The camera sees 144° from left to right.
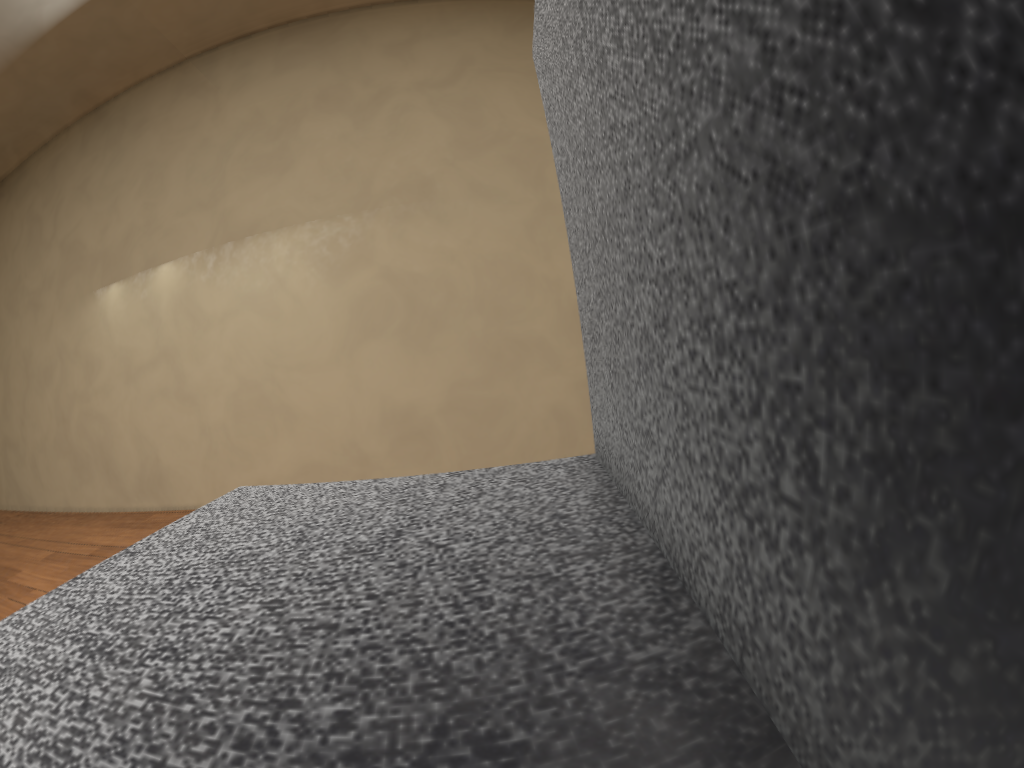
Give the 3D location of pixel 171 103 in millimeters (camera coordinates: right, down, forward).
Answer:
(-2376, -1957, 1624)

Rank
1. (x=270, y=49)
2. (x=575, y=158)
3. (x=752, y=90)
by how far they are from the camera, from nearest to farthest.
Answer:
(x=752, y=90), (x=575, y=158), (x=270, y=49)

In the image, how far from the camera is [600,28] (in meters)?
0.142

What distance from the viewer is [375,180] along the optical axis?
194.2cm

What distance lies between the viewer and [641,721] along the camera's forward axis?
0.298ft

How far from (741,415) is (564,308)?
2103mm

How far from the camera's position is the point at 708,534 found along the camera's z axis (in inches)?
5.24

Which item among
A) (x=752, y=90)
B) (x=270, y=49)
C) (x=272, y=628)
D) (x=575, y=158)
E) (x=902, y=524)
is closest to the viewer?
(x=902, y=524)

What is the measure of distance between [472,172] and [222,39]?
2266mm

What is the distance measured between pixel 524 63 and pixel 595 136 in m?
2.608

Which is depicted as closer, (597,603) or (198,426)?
(597,603)

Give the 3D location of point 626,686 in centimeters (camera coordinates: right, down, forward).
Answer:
(3.9, 10.3, 10.8)

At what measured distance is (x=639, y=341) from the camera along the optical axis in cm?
20.0

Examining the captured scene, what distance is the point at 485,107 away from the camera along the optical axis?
2.002 metres

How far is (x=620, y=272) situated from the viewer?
0.214 m

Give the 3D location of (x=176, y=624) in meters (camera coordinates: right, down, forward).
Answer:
(-0.182, 0.130, 0.139)

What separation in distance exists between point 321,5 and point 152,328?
2.384 metres

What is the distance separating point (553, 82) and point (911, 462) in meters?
0.364

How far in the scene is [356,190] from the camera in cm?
193.0

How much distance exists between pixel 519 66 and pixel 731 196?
107.51 inches

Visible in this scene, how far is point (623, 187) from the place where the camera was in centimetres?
17.8

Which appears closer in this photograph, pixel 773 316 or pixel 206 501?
pixel 773 316

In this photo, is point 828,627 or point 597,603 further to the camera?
point 597,603
